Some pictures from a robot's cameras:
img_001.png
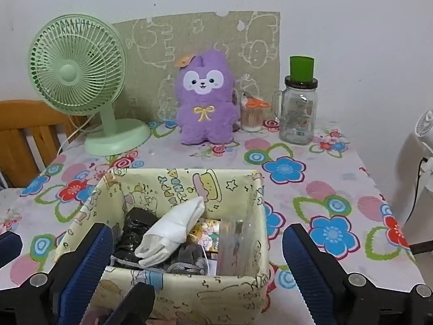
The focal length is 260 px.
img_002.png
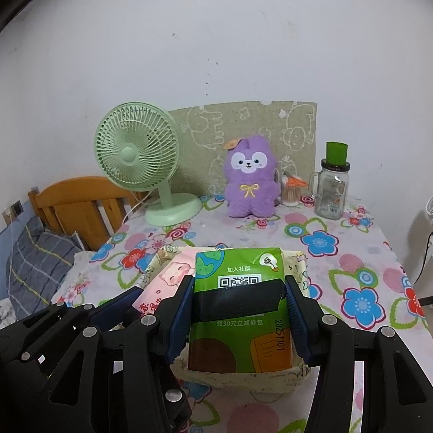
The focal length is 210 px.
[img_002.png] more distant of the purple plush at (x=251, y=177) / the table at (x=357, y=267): the purple plush
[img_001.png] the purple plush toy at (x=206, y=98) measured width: 12.9 cm
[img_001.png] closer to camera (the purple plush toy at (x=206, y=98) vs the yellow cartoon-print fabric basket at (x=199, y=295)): the yellow cartoon-print fabric basket
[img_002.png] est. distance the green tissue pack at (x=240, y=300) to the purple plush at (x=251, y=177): 41.5 cm
